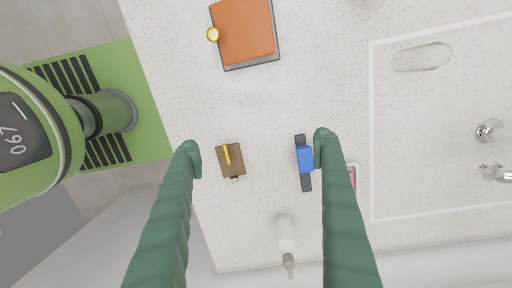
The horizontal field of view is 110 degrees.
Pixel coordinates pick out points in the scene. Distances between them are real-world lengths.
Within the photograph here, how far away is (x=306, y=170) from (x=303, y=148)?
6.1cm

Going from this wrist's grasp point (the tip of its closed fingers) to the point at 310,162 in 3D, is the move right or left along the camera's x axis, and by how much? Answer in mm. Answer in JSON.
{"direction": "right", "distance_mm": 139}

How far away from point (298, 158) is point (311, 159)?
3.3 cm

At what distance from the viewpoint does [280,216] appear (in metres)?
0.557

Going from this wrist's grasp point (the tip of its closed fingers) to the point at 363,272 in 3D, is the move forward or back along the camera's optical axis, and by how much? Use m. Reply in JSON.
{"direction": "back", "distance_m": 0.172}

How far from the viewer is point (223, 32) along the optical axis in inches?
15.15

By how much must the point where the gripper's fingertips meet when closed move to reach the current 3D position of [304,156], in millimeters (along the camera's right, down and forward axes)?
(123, 26, 227)

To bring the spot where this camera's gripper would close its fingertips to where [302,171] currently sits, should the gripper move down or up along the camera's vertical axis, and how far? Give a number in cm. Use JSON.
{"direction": "down", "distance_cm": 6.6}

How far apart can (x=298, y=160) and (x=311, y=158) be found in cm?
3.3

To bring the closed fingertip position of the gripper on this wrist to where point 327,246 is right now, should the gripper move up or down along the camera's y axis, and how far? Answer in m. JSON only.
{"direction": "down", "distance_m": 0.036}

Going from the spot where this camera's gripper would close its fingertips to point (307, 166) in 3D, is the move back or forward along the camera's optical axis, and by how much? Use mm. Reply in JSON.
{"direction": "forward", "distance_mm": 235}

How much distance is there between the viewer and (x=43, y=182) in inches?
16.74

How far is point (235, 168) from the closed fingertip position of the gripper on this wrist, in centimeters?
29.8

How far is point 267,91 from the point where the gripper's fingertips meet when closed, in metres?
0.267

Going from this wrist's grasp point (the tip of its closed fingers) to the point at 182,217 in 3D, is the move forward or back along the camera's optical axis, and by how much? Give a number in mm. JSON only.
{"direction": "back", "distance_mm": 125}

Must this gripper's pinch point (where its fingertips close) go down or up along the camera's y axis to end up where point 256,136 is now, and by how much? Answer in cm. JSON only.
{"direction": "up", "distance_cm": 2.6}

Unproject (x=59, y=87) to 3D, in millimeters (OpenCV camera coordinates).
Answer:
(-842, -242, 779)

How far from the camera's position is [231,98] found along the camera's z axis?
467 mm

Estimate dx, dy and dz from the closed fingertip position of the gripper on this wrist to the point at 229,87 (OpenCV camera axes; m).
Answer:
(-0.067, -0.148, 0.225)

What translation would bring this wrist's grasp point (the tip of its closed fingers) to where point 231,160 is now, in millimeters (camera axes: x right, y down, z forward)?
(-69, 41, 277)
